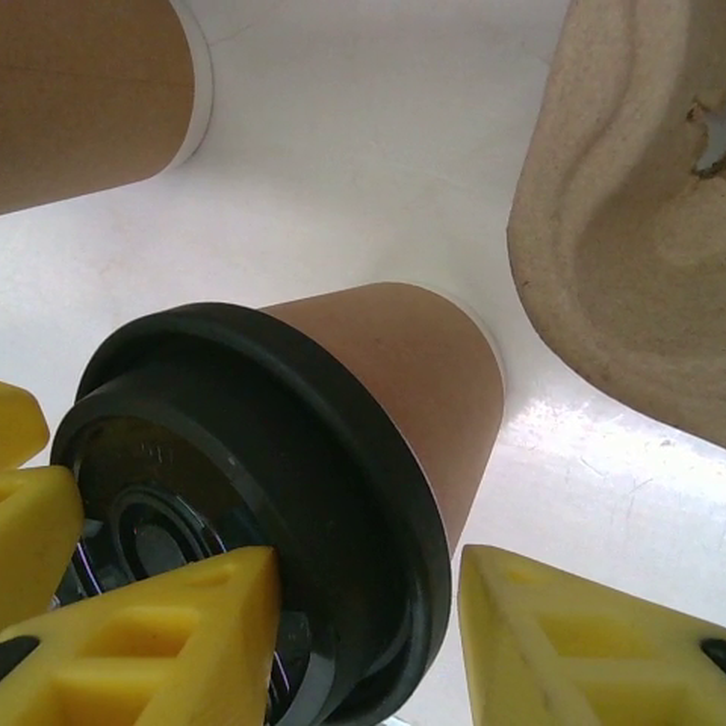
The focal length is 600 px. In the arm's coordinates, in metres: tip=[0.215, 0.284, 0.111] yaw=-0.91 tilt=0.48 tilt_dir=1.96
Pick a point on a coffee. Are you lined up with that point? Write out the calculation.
Coffee: at (395, 378)
Spot straight below the gripper: (370, 575)
Offset right in the image: about -0.009 m, ignoring height (the point only appears right of the landing spot because of the viewpoint)
Offset up in the image: about 0.023 m
Image right, in the arm's axes = (cos(yaw), sin(yaw)) = (cos(-0.91), sin(-0.91)) = (0.614, -0.790)
Image up, in the arm's axes = (-sin(yaw), cos(yaw)) = (0.790, 0.614)
Move = offset right * image right + offset up * image up = -0.009 * (0.614, -0.790) + 0.023 * (0.790, 0.614) = (0.013, 0.021) m
New position = tip + move = (0.215, 0.284) + (0.013, 0.021) = (0.228, 0.305) m
Distance to move = sqrt(0.013^2 + 0.021^2) = 0.025 m
Lined up (within 0.02 m)? 0.025 >= 0.02, so no
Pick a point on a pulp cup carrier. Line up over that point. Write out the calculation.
Pulp cup carrier: at (698, 227)
Spot straight below the gripper: (370, 575)
Offset right in the image: about 0.039 m
Offset up in the image: about 0.048 m
Image right, in the arm's axes = (cos(yaw), sin(yaw)) = (cos(-0.91), sin(-0.91)) = (0.614, -0.790)
Image up, in the arm's axes = (-sin(yaw), cos(yaw)) = (0.790, 0.614)
Move = offset right * image right + offset up * image up = 0.039 * (0.614, -0.790) + 0.048 * (0.790, 0.614) = (0.062, -0.001) m
New position = tip + move = (0.215, 0.284) + (0.062, -0.001) = (0.277, 0.283) m
Distance to move = sqrt(0.062^2 + (-0.001)^2) = 0.062 m
Lined up before moving (within 0.02 m)? 0.062 >= 0.02, so no
